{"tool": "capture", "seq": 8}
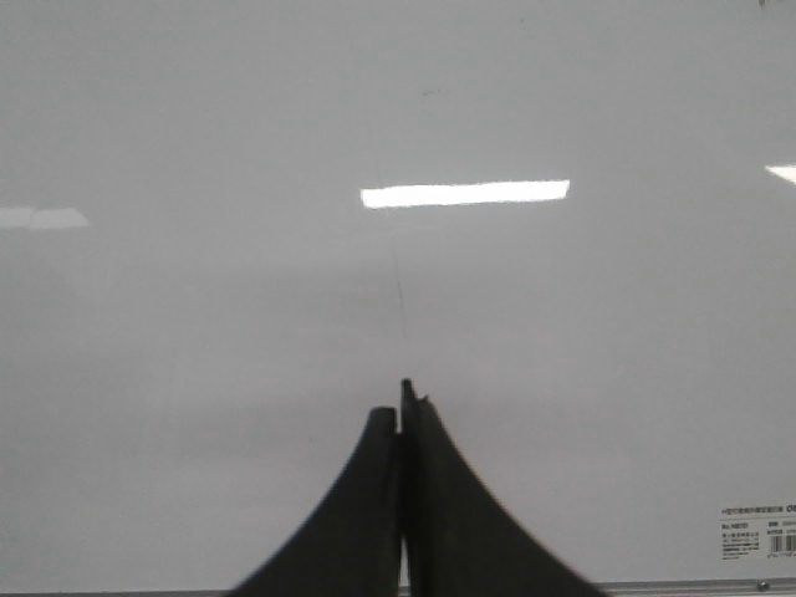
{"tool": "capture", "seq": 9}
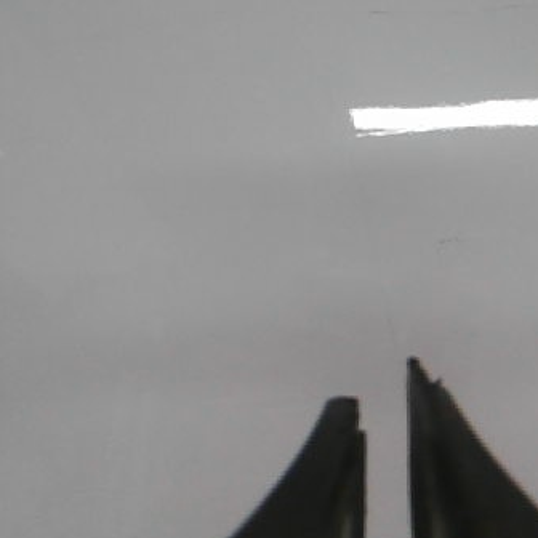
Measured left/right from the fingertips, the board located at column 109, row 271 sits 13 cm left.
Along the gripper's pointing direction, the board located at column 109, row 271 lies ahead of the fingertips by 23 cm.
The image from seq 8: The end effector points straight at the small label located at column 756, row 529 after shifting 17 cm right and 15 cm down.
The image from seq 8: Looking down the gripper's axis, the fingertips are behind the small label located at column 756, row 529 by 14 cm.
